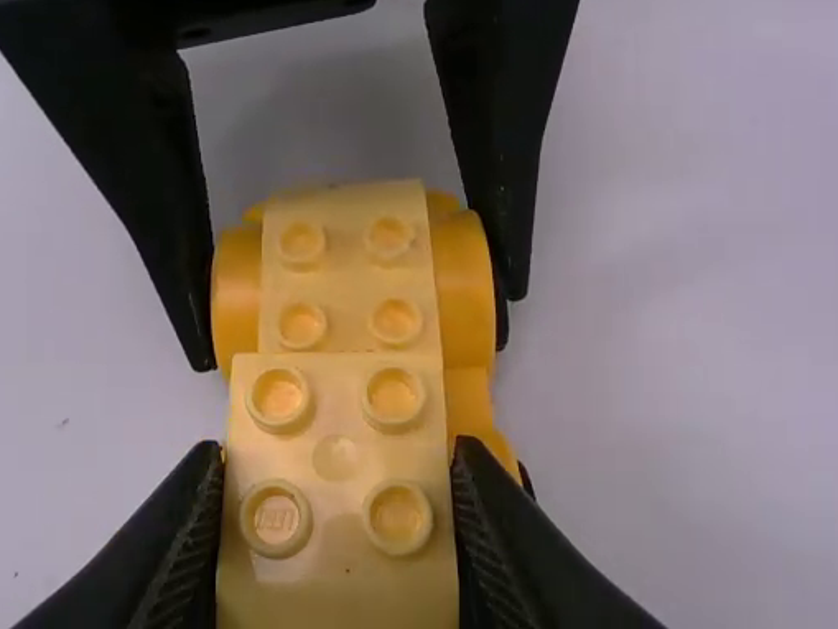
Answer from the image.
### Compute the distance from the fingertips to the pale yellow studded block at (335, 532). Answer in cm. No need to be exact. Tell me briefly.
Something like 1 cm.

